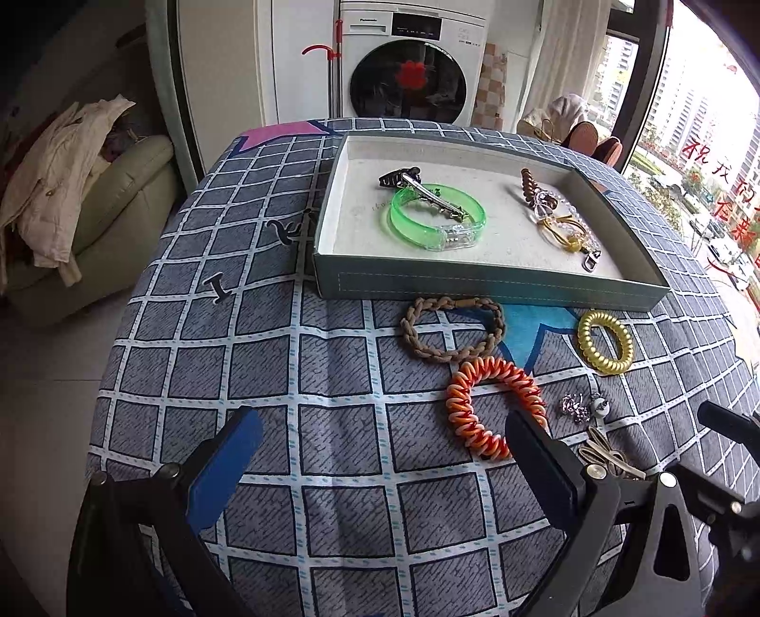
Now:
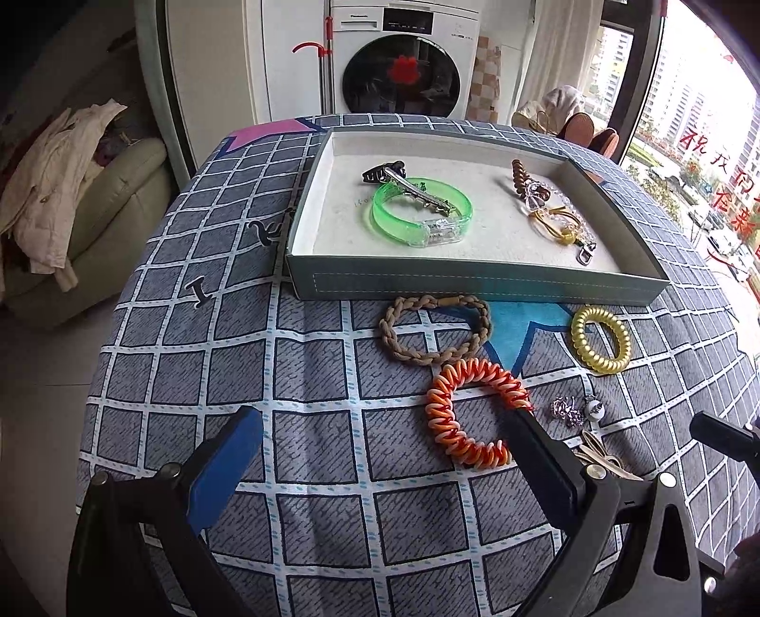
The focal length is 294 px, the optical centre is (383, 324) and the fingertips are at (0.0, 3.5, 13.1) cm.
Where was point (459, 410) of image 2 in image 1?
[476, 405]
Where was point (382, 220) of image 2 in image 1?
[400, 224]
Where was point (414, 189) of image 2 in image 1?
[430, 195]
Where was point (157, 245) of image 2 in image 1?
[172, 241]
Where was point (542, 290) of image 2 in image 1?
[550, 294]
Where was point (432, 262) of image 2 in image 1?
[449, 265]
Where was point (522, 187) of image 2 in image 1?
[531, 196]
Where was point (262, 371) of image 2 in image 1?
[287, 366]
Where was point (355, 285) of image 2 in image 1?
[377, 285]
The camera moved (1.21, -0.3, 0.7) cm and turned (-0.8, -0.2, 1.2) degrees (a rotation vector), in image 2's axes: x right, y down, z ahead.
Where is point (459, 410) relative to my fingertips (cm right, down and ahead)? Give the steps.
In image 1: (476, 405)
Lens distortion: too large to triangulate
Estimated depth: about 13.4 cm
Right of the camera: about 3.6 cm
Down from the camera: about 4.1 cm
Offset = (right, down, depth) - fingertips = (3.6, 4.1, 13.4) - (0.0, 3.5, 13.1) = (3.6, 0.6, 0.3) cm
Would the fingertips close on that exact spot? maybe
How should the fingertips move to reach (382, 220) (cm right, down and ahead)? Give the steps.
In image 1: (400, 224)
Lens distortion: small
With the camera's turn undone = (400, 224) rotated by (0.8, 0.2, -1.2) degrees = (399, 219)
Disparity in x = 399 - 382 = 17 px
Pixels from centre = 399 - 383 = 16 px
Depth = (focal length * move right - pixels from centre * move ahead) / disparity = (294 * 1.21 - 16 * 0.7) / 17 = (355.74 - 11.2) / 17 = 344.54 / 17 = 20.3 cm
Right of the camera: about -0.1 cm
Down from the camera: about -7.5 cm
Offset = (right, down, depth) - fingertips = (-0.1, -7.5, 20.3) - (0.0, 3.5, 13.1) = (-0.1, -11.0, 7.2) cm
Would the fingertips close on that exact spot? no
